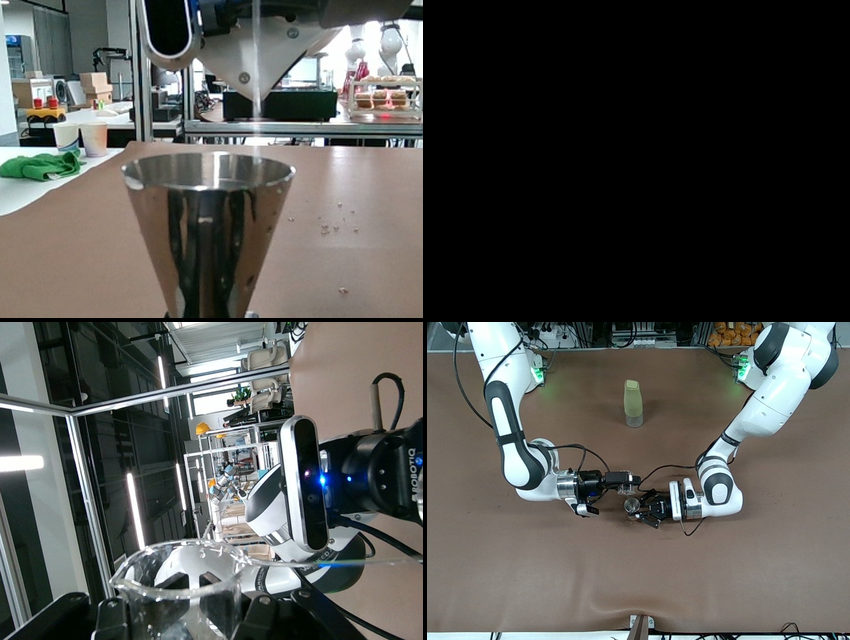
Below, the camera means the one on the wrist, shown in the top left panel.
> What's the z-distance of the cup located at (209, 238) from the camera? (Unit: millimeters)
roughly 111 mm
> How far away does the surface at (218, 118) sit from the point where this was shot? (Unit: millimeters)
roughly 1998 mm
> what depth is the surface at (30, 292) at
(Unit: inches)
roughly 17.8 in
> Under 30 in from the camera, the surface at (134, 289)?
yes
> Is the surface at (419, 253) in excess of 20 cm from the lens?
yes
